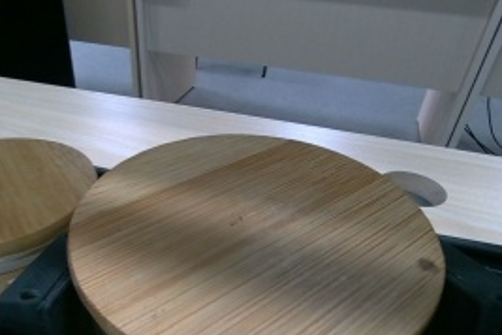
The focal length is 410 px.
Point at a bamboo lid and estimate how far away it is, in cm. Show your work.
Location: (254, 251)
Edges: (70, 264), (442, 264)
Span in the image = 442 - 70 = 372 px
Actual span ≈ 7.0 cm
Distance from the camera = focal length * actual span / span in the image = 410 * 7.0 / 372 = 7.7 cm
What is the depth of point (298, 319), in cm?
6.7
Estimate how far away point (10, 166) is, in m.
0.144
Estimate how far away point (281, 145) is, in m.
0.127
